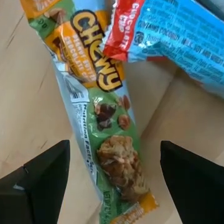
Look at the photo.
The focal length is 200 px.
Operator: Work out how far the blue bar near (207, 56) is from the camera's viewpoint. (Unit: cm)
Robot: 8.0 centimetres.
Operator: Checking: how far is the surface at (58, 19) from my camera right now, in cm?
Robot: 7.5 centimetres.
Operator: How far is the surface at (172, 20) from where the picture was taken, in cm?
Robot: 7.6 centimetres.
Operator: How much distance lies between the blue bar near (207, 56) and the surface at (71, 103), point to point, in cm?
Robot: 6.2 centimetres.
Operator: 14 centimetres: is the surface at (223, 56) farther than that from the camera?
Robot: No.
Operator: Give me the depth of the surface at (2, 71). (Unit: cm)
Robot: 10.1 centimetres.
